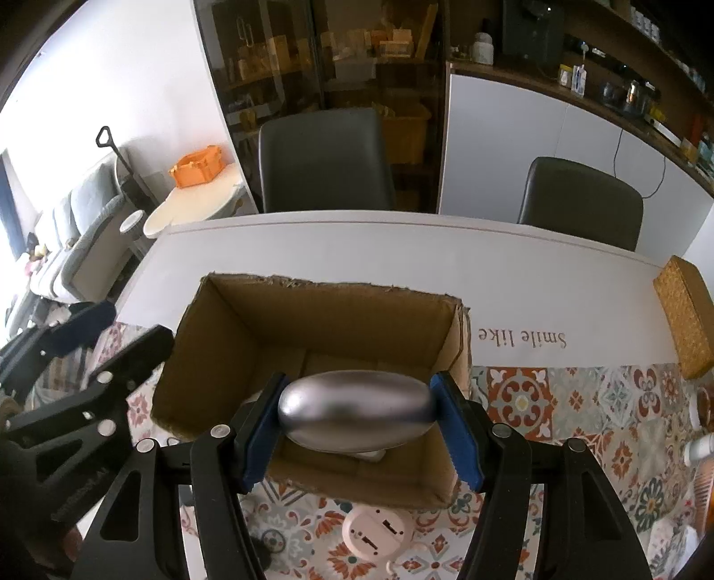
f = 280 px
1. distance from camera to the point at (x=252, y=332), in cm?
That's 31.5 centimetres.
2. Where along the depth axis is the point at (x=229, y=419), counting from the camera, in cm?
Maybe 27.7 centimetres.
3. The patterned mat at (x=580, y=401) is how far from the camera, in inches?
The patterned mat at (x=580, y=401) sits about 10.7 inches away.
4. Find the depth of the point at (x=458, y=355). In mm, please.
The camera is 191 millimetres from the point at (x=458, y=355).
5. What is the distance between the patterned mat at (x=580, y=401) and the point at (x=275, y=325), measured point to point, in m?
Straight line: 0.408 metres.
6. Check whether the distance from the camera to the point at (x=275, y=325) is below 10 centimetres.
No.
